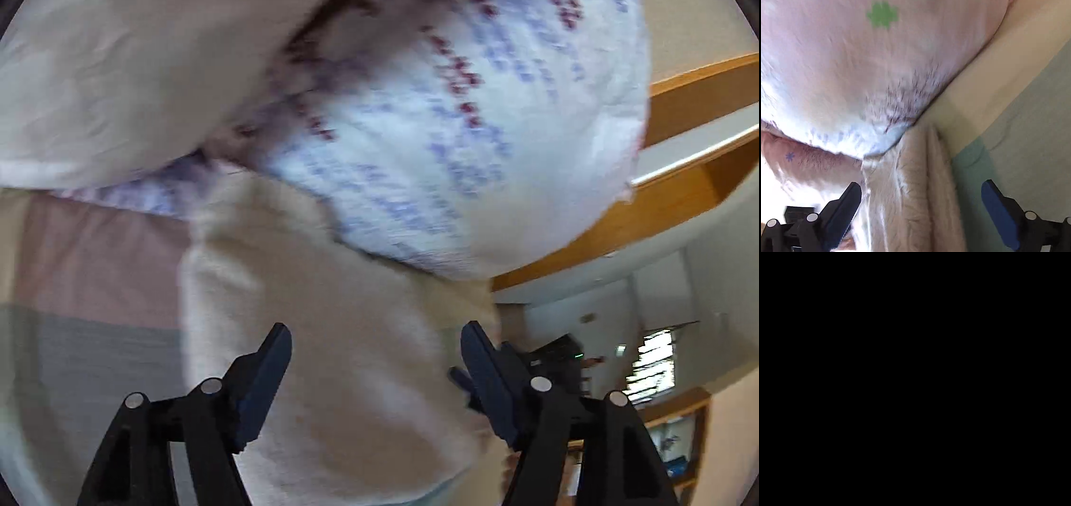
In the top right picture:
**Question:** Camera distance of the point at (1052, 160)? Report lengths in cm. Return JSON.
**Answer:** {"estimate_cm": 9.3}

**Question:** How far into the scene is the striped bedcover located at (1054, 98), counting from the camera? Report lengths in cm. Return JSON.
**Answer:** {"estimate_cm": 9.6}

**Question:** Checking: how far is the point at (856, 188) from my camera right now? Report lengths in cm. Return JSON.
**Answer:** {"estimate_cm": 9.8}

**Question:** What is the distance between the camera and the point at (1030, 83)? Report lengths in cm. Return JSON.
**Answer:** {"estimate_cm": 11.6}

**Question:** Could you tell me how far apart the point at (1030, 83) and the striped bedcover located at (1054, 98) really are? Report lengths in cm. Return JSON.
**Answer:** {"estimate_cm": 2.7}

